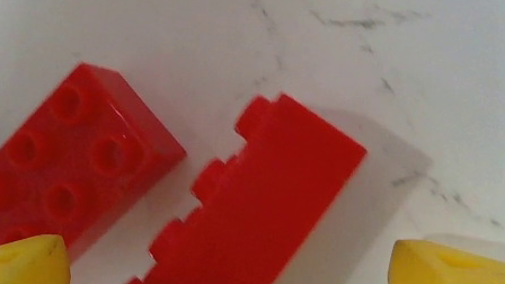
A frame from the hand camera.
To reach the tipped brick at (238, 233), does the flat brick at (52, 166) need to go left or right, judging by the image?
Answer: Right
To steer the gripper toward the flat brick at (52, 166), which vertical direction in the image is correct?
Answer: Up
